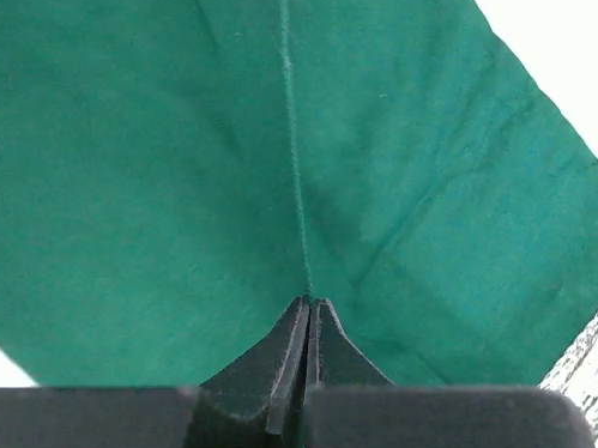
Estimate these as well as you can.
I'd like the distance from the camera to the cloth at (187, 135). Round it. about 10 inches
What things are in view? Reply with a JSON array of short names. ["green cloth", "black gripper", "white surface"]
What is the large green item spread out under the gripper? It is a piece of green cloth.
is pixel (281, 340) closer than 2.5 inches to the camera nope
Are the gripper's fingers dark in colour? Yes, they are dark.
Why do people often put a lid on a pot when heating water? A lid keeps heat in, so the water boils sooner.
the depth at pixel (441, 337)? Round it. about 11 inches
